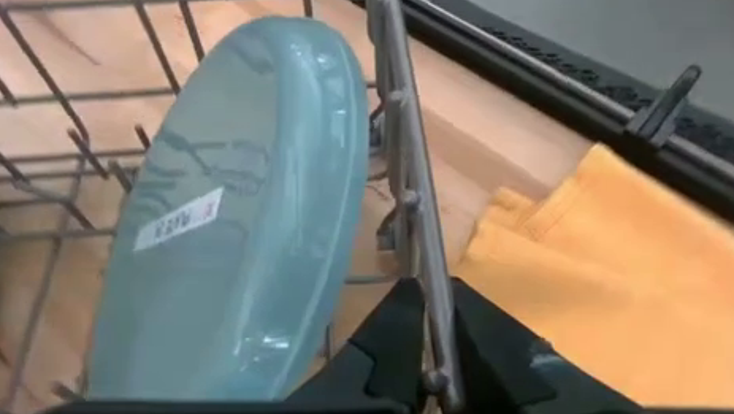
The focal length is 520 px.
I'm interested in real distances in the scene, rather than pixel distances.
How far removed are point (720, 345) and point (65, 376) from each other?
335mm

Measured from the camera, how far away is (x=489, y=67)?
36.3 centimetres

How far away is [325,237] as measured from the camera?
142 millimetres

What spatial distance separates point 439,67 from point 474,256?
0.499 feet

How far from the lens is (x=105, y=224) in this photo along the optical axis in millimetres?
296

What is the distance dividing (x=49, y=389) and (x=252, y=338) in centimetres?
18.4

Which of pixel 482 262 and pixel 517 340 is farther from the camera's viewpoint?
pixel 482 262

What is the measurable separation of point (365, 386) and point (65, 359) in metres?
0.258

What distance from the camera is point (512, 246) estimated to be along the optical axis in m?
0.292

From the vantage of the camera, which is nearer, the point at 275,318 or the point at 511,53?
the point at 275,318

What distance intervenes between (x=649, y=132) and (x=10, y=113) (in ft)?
1.355

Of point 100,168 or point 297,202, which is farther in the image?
point 100,168

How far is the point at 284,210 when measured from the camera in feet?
0.468

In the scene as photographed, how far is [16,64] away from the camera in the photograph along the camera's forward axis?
359 millimetres

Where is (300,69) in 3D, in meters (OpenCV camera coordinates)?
(-0.021, -0.044, 0.164)

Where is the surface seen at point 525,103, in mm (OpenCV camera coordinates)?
(111, -72, 355)

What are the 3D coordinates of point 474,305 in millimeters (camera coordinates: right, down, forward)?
(19, 17, 88)

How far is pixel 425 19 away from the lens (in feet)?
1.254

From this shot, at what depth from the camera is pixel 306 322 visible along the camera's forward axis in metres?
0.136

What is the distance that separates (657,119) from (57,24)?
0.426 m

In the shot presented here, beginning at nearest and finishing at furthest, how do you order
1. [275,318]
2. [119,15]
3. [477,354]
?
[477,354] → [275,318] → [119,15]

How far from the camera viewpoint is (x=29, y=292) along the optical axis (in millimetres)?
276

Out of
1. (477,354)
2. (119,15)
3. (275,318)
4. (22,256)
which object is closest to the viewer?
(477,354)
